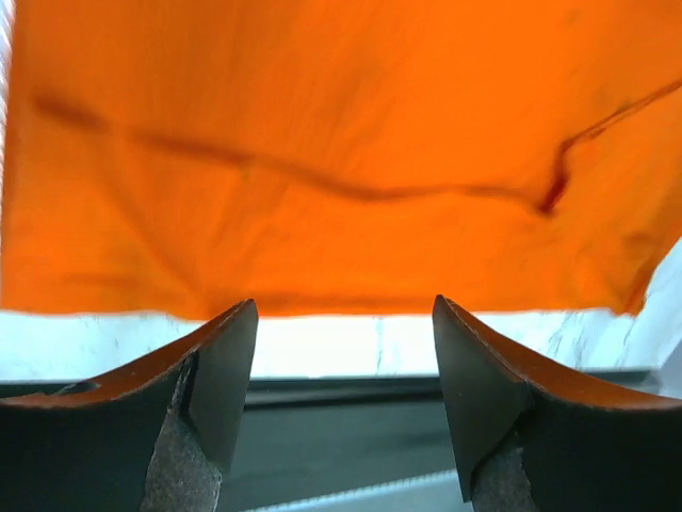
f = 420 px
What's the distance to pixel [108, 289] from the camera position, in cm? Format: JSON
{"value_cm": 22.1}
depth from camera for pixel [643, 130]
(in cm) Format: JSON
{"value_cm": 36.4}
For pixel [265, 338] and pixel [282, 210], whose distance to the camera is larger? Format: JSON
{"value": "pixel [265, 338]"}
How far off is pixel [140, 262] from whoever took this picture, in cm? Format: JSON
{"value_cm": 22.2}
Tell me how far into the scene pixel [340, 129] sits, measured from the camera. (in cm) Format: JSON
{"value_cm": 24.0}
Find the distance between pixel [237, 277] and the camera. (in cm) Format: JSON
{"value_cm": 25.4}
